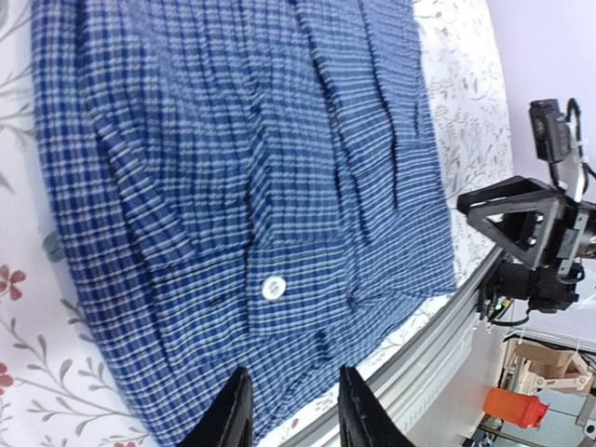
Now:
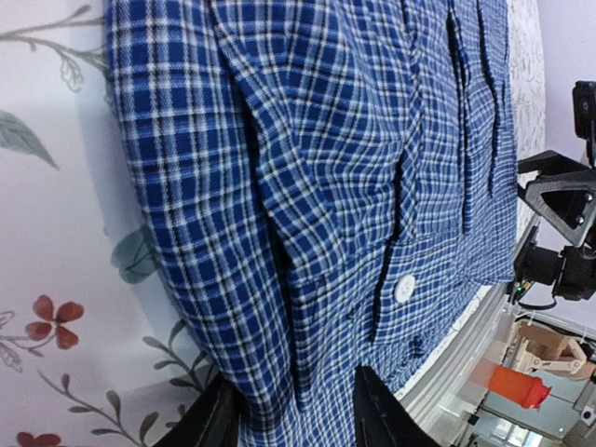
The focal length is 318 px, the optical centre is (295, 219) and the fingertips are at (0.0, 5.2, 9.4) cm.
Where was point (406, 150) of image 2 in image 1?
[251, 173]
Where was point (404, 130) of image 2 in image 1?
[246, 158]
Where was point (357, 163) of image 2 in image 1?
[201, 186]
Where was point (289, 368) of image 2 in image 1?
[152, 334]
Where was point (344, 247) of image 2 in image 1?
[191, 246]
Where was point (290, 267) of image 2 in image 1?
[143, 256]
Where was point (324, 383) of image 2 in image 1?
[197, 357]
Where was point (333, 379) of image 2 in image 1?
[207, 356]
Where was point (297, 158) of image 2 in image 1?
[148, 185]
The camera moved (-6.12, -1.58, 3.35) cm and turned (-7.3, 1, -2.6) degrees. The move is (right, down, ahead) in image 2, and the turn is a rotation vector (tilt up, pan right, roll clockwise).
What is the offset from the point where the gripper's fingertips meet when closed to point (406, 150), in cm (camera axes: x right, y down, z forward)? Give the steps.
Match in image 1: (251, 173)
Lens distortion: small
Corrected for the turn = (251, 173) rotated by (7.3, -1, 2.6) degrees = (247, 128)
Disparity in x = 247 - 406 = -159 px
Pixels from centre = 247 - 295 = -48 px
Depth = (focal length · move right - pixels from centre · move ahead) / disparity = (318 · (-6.12) - (-48) · 3.35) / (-159) = (-1946.16 - (-160.8)) / (-159) = -1785.36 / (-159) = 11.2 cm
Right of the camera ≈ 4.2 cm
Down from the camera ≈ -2.6 cm
Offset = (right, down, depth) - fingertips = (4.2, -2.6, 11.2) - (0.0, 5.2, 9.4) = (4.2, -7.8, 1.8) cm
Between the fingers? no
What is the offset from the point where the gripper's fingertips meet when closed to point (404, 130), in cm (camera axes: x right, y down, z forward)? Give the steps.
Match in image 1: (246, 158)
Lens distortion: small
Corrected for the turn = (246, 158) rotated by (7.3, -1, 2.6) degrees = (242, 112)
Disparity in x = 242 - 404 = -162 px
Pixels from centre = 242 - 295 = -53 px
Depth = (focal length · move right - pixels from centre · move ahead) / disparity = (318 · (-6.12) - (-53) · 3.35) / (-162) = (-1946.16 - (-177.55)) / (-162) = -1768.61 / (-162) = 10.9 cm
Right of the camera ≈ 4.0 cm
Down from the camera ≈ -3.2 cm
Offset = (right, down, depth) - fingertips = (4.0, -3.2, 10.9) - (0.0, 5.2, 9.4) = (4.0, -8.4, 1.5) cm
Between the fingers? no
